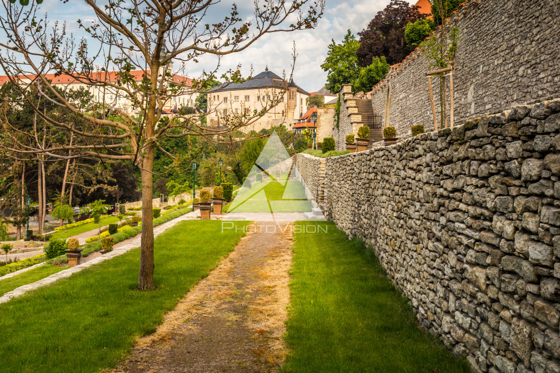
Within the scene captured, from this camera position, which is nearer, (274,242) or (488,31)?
(488,31)

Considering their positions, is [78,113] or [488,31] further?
[488,31]

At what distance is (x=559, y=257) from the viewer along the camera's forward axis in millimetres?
2480

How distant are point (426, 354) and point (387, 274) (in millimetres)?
2975

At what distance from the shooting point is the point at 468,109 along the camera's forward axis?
1124 cm

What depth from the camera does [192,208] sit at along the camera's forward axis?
2482cm

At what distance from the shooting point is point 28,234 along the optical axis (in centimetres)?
3229

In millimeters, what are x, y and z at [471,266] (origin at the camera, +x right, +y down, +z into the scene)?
(1816, 754, 3725)

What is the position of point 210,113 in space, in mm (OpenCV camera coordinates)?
(-1216, -1273, 6739)

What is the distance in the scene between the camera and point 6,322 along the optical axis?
522cm

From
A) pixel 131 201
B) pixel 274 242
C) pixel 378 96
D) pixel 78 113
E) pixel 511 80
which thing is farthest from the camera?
pixel 131 201

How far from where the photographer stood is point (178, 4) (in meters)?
6.47

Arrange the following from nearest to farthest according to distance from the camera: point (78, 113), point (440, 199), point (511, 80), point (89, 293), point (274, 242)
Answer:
point (440, 199) < point (78, 113) < point (89, 293) < point (511, 80) < point (274, 242)

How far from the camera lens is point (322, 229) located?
13.6 m

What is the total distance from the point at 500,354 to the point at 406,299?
2684 millimetres

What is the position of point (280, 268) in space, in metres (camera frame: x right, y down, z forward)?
(0.01, 1.84, 8.72)

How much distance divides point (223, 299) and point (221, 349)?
2.05 m

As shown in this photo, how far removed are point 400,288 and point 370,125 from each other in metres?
18.7

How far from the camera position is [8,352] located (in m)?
4.35

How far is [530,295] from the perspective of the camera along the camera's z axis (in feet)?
9.06

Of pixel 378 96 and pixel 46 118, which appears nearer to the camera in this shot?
pixel 46 118

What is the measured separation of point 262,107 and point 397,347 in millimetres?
4135

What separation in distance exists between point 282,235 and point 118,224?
20884 mm
